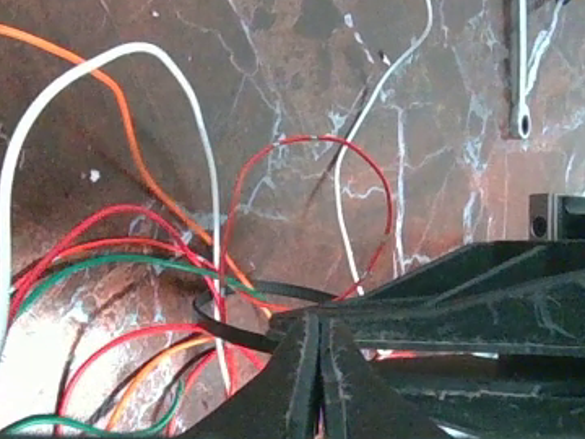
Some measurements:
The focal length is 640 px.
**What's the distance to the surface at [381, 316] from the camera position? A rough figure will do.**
Roughly 148 mm.

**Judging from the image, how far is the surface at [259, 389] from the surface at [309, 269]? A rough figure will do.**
Roughly 167 mm.

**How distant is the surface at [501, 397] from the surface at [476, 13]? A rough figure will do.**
Roughly 281 mm.

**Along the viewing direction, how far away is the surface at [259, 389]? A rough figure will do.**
Roughly 97 mm.

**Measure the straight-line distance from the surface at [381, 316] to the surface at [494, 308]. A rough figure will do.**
Roughly 26 mm.

